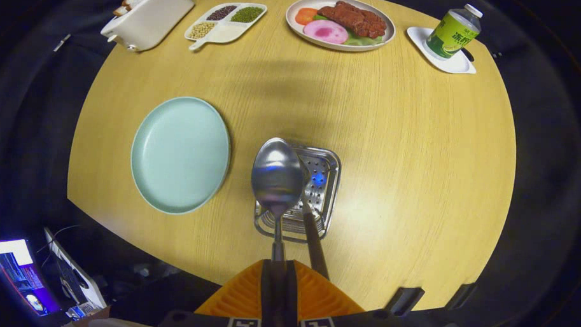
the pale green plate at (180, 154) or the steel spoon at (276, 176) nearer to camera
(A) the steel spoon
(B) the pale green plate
A
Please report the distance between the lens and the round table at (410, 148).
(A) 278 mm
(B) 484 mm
A
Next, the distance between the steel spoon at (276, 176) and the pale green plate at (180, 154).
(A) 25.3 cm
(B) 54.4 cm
A
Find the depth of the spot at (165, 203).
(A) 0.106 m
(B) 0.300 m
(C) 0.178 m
B
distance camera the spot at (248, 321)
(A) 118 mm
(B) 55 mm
B
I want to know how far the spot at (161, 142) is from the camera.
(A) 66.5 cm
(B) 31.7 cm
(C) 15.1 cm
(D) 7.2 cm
B
